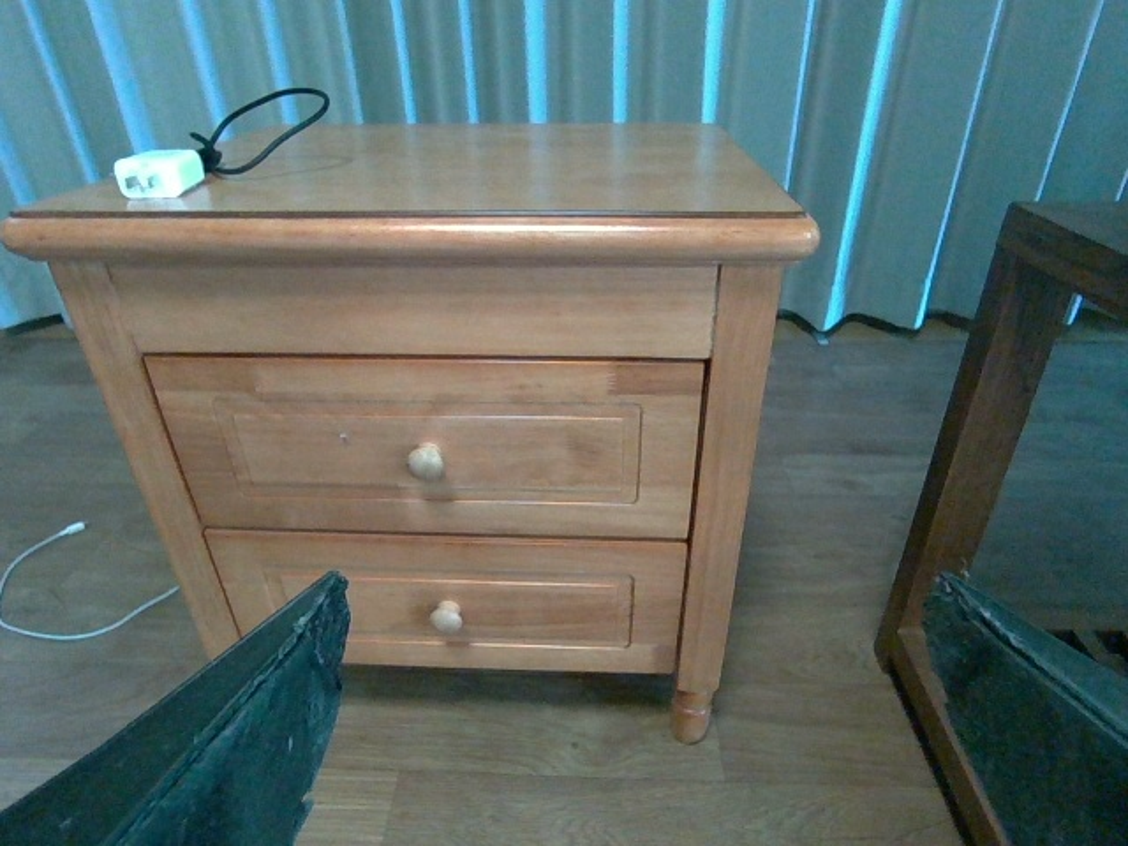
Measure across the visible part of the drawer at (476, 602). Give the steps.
Actual size ≈ 36.9 cm
Endpoints: (228, 596), (679, 607)
Apparent size = √((679 − 228)² + (607 − 596)²) = 451 px
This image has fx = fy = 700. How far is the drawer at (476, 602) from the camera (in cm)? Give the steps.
Distance from the camera = focal length × actual size / apparent size = 700 × 36.9 / 451 = 57.3 cm
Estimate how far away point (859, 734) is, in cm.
66.6
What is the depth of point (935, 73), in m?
1.190
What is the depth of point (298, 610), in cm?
8.6
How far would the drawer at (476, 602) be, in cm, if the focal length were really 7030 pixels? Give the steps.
Distance from the camera = focal length × actual size / apparent size = 7030 × 36.9 / 451 = 575.2 cm
